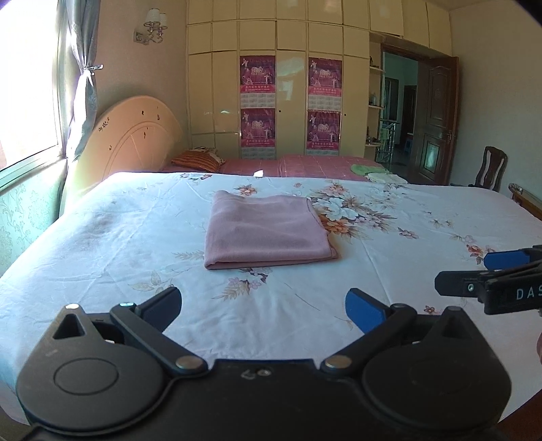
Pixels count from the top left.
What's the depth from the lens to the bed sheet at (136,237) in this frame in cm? 51.4
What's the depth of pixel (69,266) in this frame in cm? 38.2
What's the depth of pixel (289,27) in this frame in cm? 204.5
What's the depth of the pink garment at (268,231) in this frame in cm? 50.2
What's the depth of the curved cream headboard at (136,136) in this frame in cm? 138.8
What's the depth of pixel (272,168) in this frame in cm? 204.9
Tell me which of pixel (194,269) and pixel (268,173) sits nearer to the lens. pixel (194,269)
